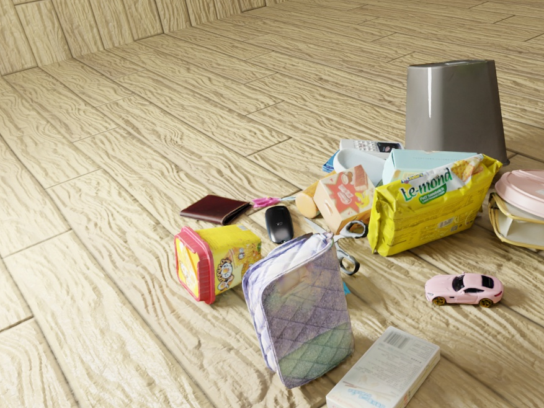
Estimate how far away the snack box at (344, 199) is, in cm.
108.6
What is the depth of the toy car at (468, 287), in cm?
89.9
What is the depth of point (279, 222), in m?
1.124
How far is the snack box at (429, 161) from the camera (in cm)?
107.2
